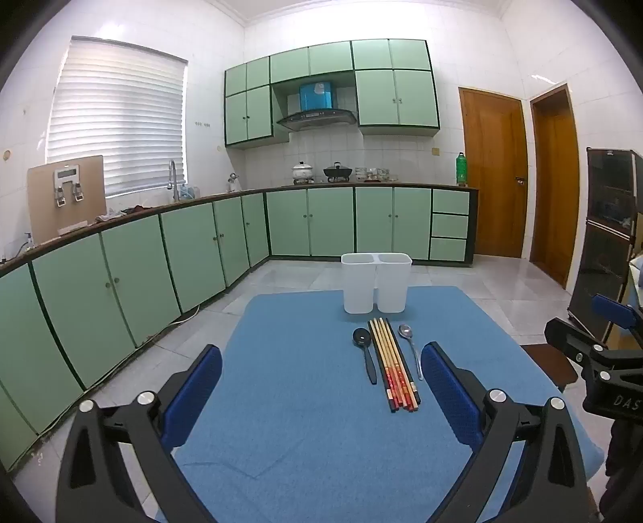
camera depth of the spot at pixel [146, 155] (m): 1.475
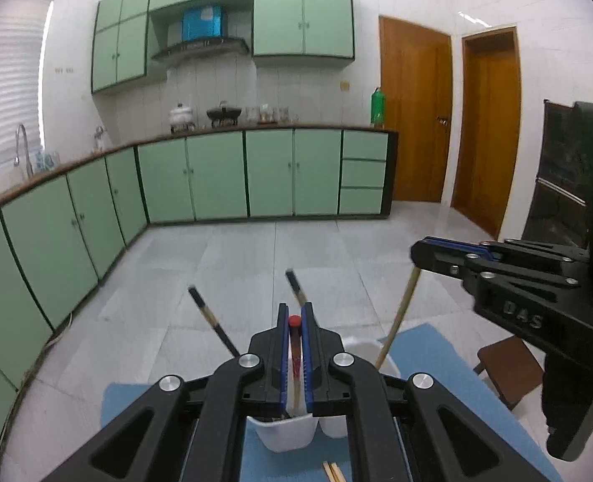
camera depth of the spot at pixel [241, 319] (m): 1.117
